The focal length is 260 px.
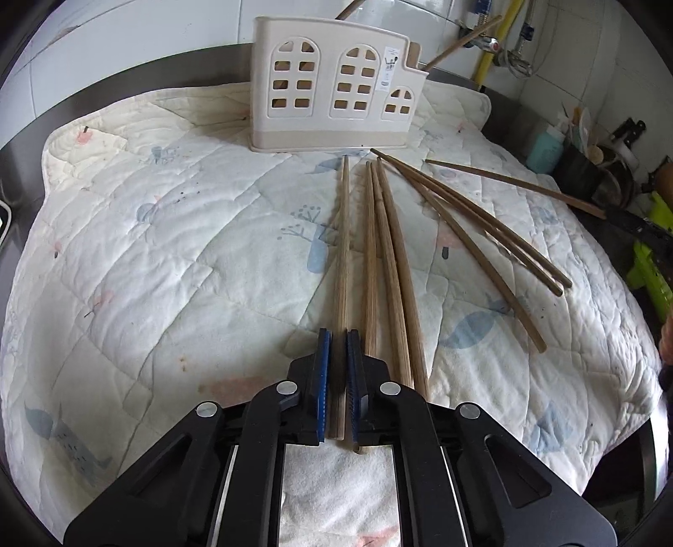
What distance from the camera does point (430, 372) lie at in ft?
0.403

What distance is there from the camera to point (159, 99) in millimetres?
201

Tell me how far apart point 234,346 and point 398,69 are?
0.932ft

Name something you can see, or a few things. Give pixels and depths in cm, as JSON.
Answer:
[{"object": "cream utensil holder", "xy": [332, 88], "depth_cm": 20.3}, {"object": "white quilted mat", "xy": [168, 252], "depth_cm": 14.2}]

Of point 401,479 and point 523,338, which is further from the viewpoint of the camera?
point 523,338

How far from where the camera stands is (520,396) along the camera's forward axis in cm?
11.6

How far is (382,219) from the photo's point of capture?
184mm

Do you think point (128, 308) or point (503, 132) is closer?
point (128, 308)

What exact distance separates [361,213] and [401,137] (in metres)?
0.163

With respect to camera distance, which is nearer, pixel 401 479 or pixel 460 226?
pixel 401 479

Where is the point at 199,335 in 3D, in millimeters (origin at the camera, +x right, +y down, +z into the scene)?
(-70, 32, 114)

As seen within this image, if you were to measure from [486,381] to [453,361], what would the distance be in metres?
0.025

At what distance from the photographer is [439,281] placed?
162 millimetres

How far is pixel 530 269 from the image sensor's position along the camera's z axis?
187 mm

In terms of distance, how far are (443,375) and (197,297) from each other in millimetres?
139

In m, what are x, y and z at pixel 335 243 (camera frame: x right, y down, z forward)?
(-0.002, -0.018, 0.167)

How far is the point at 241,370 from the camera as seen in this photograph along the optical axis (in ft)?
0.354

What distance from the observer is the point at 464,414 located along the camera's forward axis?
0.198ft
